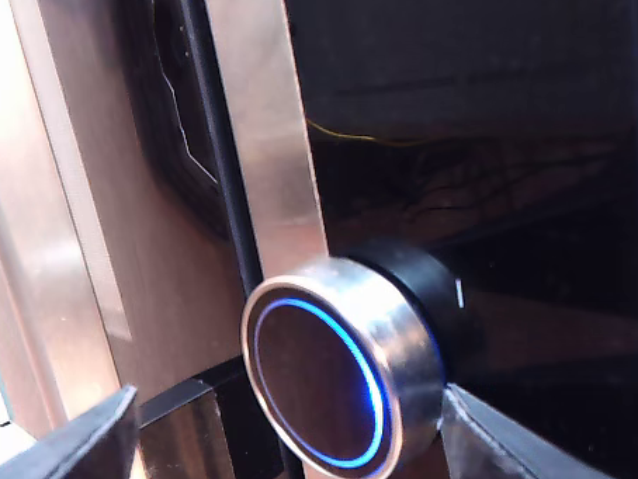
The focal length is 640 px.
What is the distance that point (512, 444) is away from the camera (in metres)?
0.10

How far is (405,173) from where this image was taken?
124mm

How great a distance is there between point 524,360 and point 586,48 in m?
0.06

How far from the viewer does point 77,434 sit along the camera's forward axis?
0.10m

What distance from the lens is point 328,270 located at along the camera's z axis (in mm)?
134

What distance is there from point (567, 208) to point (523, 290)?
17 mm

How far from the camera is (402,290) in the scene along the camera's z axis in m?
0.13

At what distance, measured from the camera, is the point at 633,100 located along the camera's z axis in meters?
0.10

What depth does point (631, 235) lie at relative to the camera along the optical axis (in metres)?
0.10

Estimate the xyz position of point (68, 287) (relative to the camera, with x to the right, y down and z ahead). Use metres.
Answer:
(-0.069, 0.013, 0.171)

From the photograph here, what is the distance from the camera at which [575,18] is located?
96 mm

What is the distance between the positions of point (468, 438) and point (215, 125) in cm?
9.4

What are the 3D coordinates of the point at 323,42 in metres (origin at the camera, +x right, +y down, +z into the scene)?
(0.001, -0.038, 0.128)

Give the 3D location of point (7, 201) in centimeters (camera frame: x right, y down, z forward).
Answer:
(-8.0, -1.0, 16.2)

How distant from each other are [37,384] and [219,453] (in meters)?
0.06

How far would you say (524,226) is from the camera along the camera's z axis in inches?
4.39

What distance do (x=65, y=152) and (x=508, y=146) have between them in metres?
0.11

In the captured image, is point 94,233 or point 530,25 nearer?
point 530,25

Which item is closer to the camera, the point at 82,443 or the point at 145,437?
the point at 82,443

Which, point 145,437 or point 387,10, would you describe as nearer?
point 387,10
